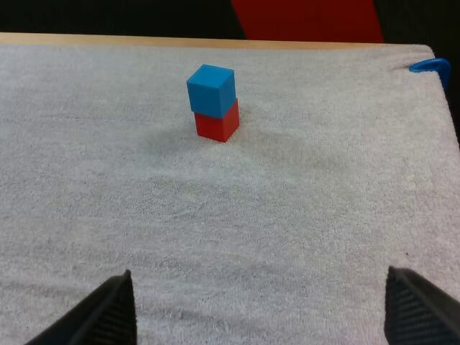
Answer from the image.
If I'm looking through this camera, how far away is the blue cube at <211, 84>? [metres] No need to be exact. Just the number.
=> 0.47
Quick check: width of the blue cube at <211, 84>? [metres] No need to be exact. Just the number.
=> 0.06
